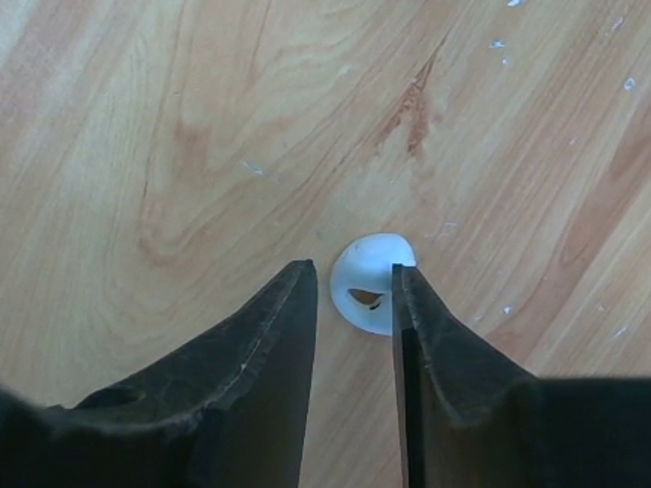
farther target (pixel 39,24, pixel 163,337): pixel 163,337
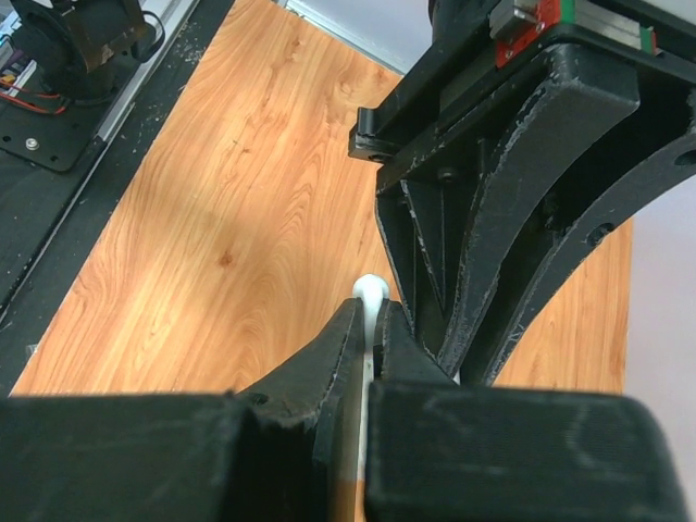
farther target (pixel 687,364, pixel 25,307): pixel 687,364
